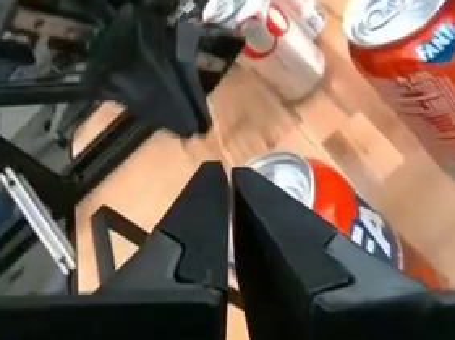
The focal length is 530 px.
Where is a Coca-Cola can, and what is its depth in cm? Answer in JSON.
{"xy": [282, 54], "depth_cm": 48.6}
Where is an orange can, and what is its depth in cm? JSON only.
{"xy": [433, 54], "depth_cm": 22.7}
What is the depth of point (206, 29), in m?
0.367
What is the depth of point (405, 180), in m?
0.332
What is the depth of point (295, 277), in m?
0.063
